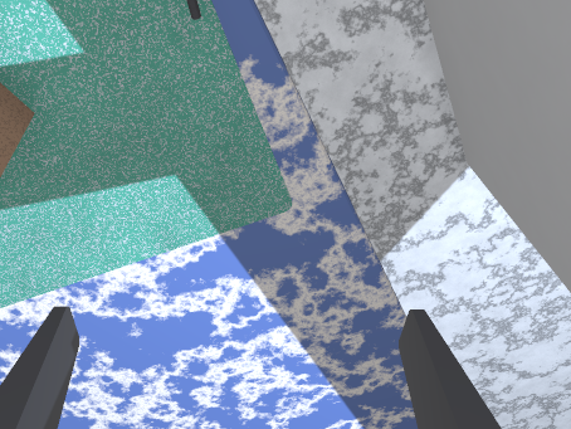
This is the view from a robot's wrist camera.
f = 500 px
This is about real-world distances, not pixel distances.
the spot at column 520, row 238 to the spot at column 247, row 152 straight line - 136.5 cm
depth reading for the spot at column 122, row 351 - 53.0 cm
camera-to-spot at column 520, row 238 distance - 154.5 cm
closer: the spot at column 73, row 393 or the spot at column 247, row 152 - The spot at column 247, row 152
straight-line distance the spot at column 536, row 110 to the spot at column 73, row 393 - 73.1 cm
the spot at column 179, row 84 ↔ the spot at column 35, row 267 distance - 22.4 cm
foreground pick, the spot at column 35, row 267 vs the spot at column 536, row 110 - The spot at column 35, row 267
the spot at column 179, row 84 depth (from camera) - 34.8 cm
